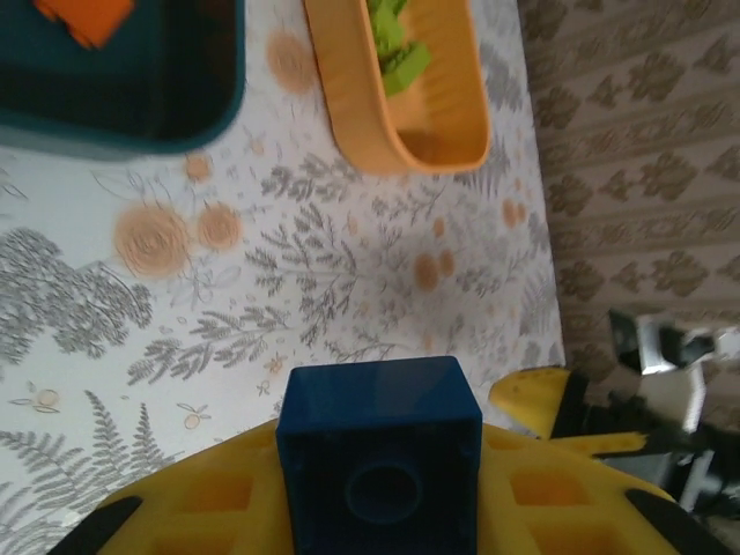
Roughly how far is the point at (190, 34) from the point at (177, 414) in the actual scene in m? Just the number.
0.209
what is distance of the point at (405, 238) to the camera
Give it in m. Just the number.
0.422
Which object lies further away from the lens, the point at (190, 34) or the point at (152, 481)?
point at (190, 34)
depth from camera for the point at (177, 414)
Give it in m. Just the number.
0.250
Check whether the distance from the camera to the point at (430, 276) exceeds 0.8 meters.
no
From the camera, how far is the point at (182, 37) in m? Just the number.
0.246
